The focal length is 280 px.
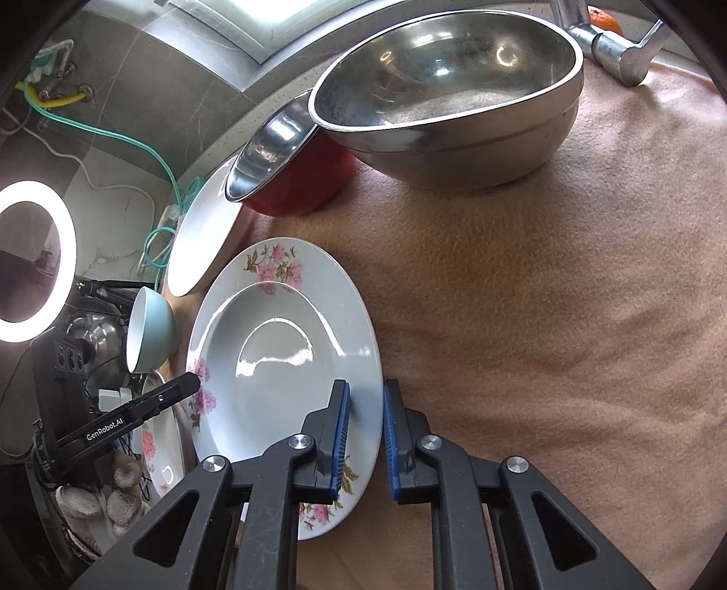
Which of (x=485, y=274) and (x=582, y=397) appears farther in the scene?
(x=485, y=274)

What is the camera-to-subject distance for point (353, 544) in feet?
0.438

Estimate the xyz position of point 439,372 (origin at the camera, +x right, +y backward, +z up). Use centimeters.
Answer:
(3.7, -13.5, -2.9)

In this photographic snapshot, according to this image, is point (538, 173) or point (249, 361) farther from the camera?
point (249, 361)

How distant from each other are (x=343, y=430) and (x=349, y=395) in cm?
2.7

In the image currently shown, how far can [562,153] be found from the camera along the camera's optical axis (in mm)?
114

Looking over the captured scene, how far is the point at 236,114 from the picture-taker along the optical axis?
0.372 m

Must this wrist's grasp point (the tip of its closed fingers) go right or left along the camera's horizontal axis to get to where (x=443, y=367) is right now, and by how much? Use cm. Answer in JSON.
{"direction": "right", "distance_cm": 3.8}

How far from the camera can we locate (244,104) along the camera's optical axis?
13.88 inches

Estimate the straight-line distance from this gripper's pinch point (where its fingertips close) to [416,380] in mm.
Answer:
28

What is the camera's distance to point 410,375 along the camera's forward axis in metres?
0.143

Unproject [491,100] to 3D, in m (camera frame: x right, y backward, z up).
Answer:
(0.090, -0.140, 0.152)

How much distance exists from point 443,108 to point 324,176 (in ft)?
0.339

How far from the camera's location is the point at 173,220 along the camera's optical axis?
0.445m

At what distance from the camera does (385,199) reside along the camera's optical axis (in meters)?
0.173

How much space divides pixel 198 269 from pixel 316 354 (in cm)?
23.5

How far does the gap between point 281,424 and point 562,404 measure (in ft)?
0.535

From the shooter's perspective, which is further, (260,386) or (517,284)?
(260,386)

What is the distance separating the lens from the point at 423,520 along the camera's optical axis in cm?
11.9

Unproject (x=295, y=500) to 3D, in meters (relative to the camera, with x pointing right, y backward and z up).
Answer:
(-0.020, -0.065, -0.053)

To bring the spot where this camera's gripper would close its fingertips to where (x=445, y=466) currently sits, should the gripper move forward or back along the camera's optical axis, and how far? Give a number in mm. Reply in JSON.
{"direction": "back", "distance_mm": 62}

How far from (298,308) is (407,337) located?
67mm

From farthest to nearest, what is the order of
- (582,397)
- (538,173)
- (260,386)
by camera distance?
1. (260,386)
2. (538,173)
3. (582,397)

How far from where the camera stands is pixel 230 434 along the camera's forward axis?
0.608ft

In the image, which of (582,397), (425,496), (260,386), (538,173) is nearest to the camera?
(425,496)

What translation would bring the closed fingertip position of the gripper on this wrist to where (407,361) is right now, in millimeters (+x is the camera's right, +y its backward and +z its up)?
(21, -16, 11)

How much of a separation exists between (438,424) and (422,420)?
0.043 metres
